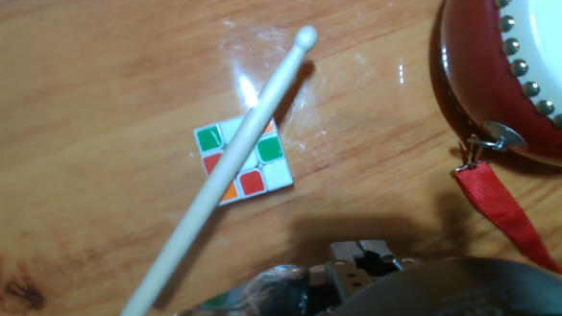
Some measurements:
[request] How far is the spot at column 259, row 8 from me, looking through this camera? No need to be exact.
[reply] 35 cm
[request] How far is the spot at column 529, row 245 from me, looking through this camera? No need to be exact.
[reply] 34 cm
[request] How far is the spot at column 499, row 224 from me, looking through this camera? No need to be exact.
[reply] 34 cm
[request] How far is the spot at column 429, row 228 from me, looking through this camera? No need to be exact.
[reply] 35 cm
